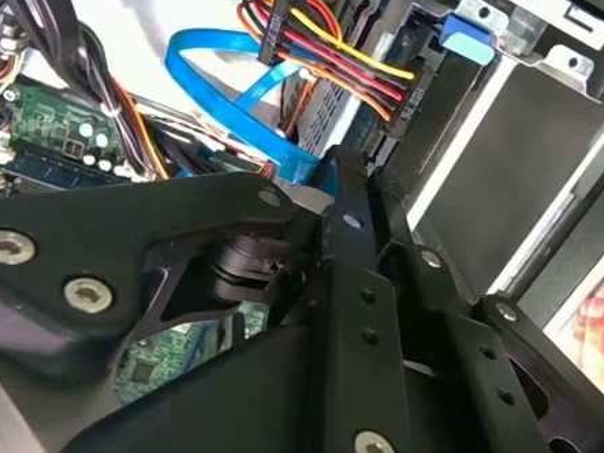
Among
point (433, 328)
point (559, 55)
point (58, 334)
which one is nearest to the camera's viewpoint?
point (58, 334)

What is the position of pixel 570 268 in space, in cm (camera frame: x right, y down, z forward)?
(9.7, 1.5, 19.3)

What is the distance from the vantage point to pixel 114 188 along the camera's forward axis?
3.54 inches

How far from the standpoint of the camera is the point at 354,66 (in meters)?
0.170

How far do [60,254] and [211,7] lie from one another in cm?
26.4

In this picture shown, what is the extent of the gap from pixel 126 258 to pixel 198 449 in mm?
30

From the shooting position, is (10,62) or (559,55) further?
(10,62)

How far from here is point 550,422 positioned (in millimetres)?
100

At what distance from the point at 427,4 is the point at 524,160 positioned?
102 millimetres

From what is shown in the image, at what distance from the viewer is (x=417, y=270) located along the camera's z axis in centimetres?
11.8

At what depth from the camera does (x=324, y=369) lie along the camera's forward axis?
0.073m

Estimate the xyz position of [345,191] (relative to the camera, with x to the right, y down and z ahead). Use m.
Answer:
(0.010, -0.008, 0.131)

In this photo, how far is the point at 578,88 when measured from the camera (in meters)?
0.181

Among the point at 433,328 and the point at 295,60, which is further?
the point at 295,60

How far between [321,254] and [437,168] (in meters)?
0.102

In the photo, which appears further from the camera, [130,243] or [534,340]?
[534,340]

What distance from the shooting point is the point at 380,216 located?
13.8 cm

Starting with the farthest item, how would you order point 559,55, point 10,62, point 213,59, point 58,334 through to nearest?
point 213,59 → point 10,62 → point 559,55 → point 58,334

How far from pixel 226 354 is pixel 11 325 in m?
0.027

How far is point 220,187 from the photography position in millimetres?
106

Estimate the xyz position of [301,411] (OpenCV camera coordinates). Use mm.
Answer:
(0, 25, 73)

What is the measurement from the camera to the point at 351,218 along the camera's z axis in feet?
0.394

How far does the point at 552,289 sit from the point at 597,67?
0.080 m
